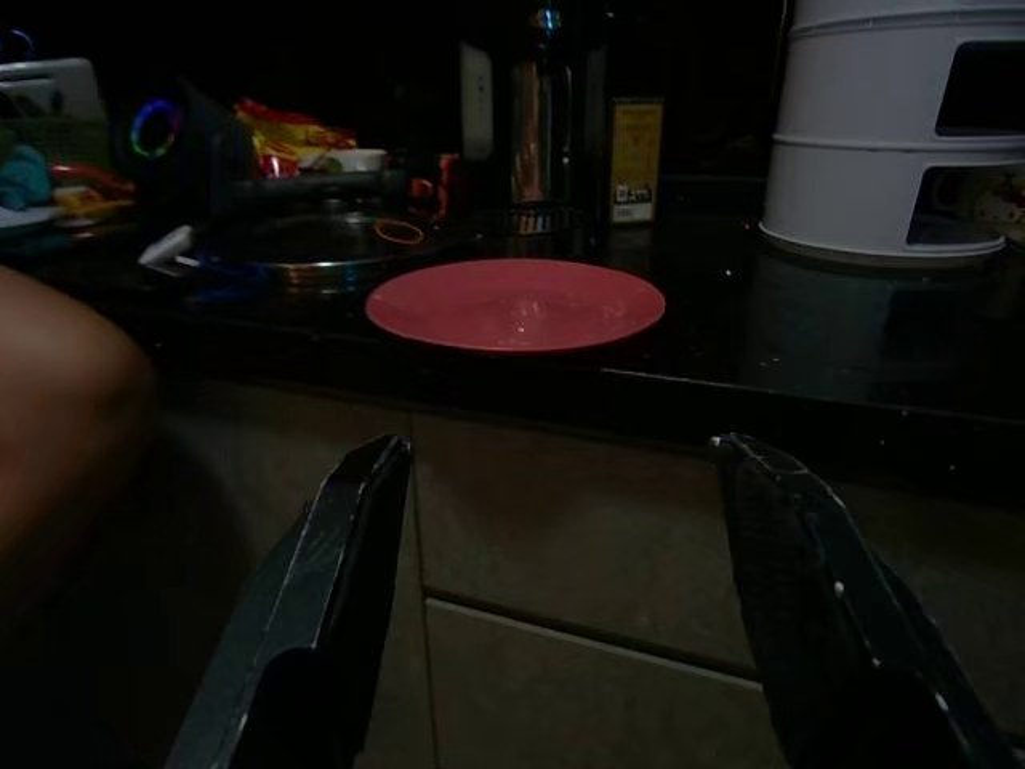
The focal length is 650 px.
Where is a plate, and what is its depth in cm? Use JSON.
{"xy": [492, 305], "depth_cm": 50.4}
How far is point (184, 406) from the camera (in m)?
0.558
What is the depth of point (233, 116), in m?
0.810
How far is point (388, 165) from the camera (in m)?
0.828
